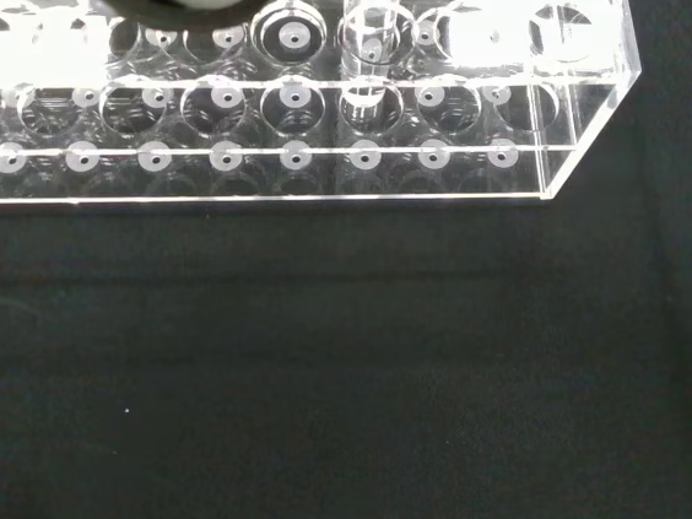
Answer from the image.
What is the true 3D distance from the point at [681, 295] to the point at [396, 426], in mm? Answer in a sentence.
The direct distance between the point at [681, 295] and the point at [396, 426] works out to 105 mm.
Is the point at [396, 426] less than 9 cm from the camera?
no
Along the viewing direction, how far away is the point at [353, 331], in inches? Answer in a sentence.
Along the camera's viewing axis, the point at [353, 331] is 9.5 in out.
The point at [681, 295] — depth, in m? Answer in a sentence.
The distance from the camera to the point at [681, 295] is 0.251 m.
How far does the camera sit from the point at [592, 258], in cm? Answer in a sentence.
From the lens, the point at [592, 258] is about 25.4 cm away.
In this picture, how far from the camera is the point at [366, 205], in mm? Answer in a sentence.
In this image, the depth of the point at [366, 205] is roughly 257 mm.
